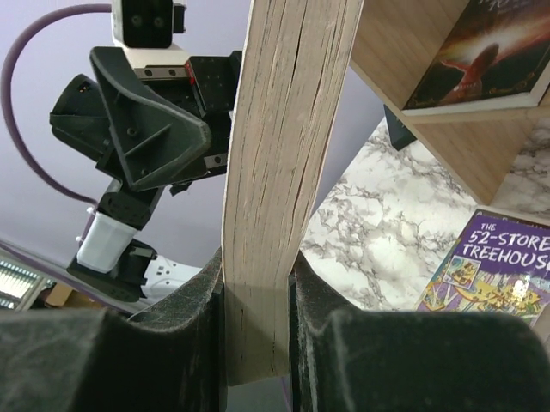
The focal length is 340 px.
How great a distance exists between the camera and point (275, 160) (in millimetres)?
93

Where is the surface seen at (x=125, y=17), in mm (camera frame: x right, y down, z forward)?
(-116, -146, 254)

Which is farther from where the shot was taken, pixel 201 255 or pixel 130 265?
pixel 201 255

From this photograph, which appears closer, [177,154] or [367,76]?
[177,154]

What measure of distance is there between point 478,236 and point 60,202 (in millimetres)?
755

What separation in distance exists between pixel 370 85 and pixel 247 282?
347 millimetres

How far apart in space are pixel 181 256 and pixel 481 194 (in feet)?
2.10

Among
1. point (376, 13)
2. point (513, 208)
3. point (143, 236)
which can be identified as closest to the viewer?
point (376, 13)

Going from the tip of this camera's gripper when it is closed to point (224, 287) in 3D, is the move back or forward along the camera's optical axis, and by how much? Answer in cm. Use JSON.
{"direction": "back", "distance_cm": 4.8}

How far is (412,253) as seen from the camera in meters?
0.56

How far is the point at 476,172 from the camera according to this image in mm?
472

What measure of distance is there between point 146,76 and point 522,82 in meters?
0.31

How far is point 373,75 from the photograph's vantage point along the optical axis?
1.233ft

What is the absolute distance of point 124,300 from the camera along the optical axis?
0.57 meters

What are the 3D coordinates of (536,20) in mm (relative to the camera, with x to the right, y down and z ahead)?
(237, -173, 305)

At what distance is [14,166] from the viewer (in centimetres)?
64.6

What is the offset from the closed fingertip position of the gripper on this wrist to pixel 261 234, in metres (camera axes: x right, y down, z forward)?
(0.001, -0.012, -0.050)

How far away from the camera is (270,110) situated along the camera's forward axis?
8.8 centimetres

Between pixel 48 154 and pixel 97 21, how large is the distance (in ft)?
0.90

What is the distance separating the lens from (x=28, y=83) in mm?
615

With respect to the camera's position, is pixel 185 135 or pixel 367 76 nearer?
pixel 185 135

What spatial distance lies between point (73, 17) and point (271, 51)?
70.7 cm

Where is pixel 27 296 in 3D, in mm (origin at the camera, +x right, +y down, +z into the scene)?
(-1474, 521, 1963)

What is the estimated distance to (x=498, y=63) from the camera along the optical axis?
0.31 metres

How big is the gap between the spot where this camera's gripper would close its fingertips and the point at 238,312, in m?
0.05

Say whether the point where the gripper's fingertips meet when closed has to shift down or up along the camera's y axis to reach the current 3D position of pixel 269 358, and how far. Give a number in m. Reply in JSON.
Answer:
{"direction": "down", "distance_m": 0.029}

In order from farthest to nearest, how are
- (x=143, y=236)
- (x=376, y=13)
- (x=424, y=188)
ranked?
(x=143, y=236) > (x=424, y=188) > (x=376, y=13)
